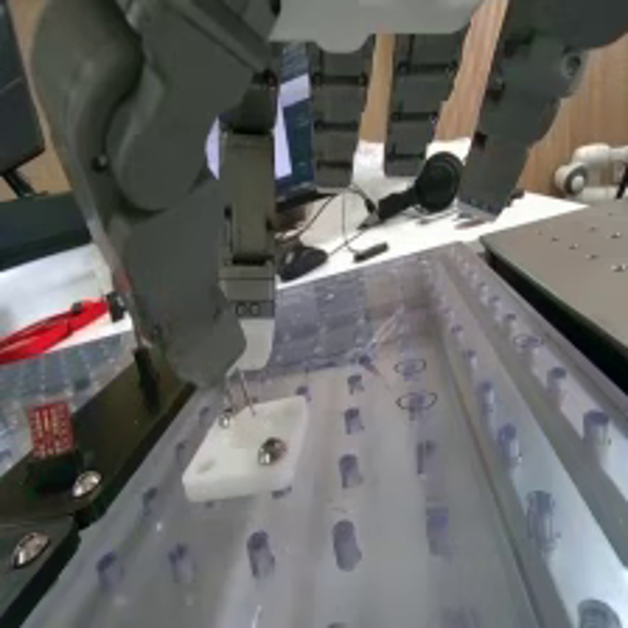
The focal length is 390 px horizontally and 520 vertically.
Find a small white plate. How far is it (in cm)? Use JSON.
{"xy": [242, 475], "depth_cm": 12.9}
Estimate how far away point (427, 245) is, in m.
0.658
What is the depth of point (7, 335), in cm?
102.1
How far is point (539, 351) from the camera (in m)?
0.154
